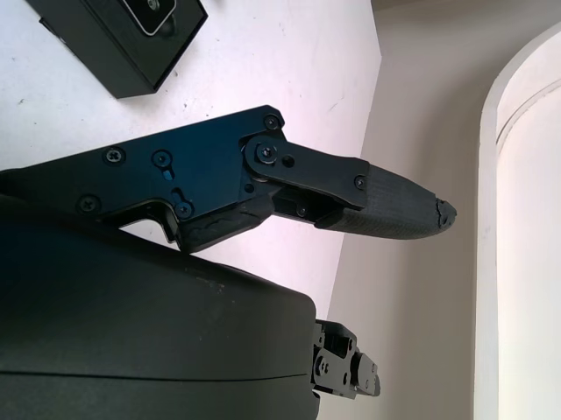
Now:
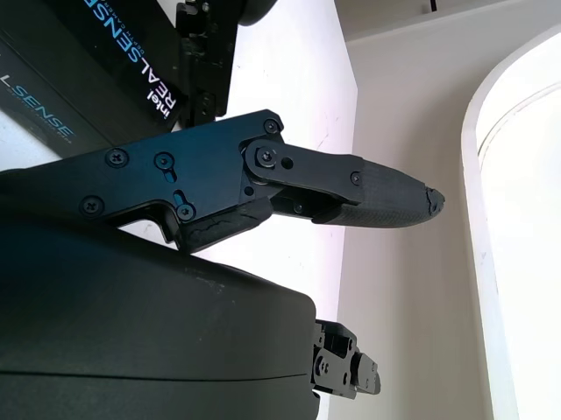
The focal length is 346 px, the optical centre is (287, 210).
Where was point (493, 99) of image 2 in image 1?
[521, 78]
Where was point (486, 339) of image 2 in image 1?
[475, 308]
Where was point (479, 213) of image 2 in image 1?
[487, 190]
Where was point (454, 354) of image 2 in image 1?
[445, 323]
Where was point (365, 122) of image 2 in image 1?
[388, 94]
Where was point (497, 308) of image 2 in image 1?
[491, 281]
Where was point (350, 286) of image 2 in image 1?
[353, 252]
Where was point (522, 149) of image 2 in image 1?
[546, 132]
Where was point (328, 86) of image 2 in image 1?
[348, 51]
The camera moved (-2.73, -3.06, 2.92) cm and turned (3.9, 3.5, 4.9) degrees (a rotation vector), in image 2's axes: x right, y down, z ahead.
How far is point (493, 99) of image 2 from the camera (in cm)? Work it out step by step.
Same point in image 1: (521, 78)
Lens distortion: small
With the camera's turn undone = (521, 78) rotated by (-3.9, -3.5, -4.9) degrees = (476, 91)
Disparity in x = 476 - 493 = -17 px
Pixels from centre = 476 - 287 = 189 px
Depth = (focal length · move right - pixels from centre · move ahead) / disparity = (346 · (-2.73) - 189 · 2.92) / (-17) = (-944.58 - 551.88) / (-17) = -1496.46 / (-17) = 88.0 cm
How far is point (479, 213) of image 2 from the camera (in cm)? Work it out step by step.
Same point in image 1: (487, 190)
Lens distortion: small
With the camera's turn undone = (487, 190) rotated by (-3.9, -3.5, -4.9) degrees = (458, 198)
Disparity in x = 458 - 479 = -21 px
Pixels from centre = 458 - 287 = 171 px
Depth = (focal length · move right - pixels from centre · move ahead) / disparity = (346 · (-2.73) - 171 · 2.92) / (-21) = (-944.58 - 499.32) / (-21) = -1443.9 / (-21) = 68.8 cm
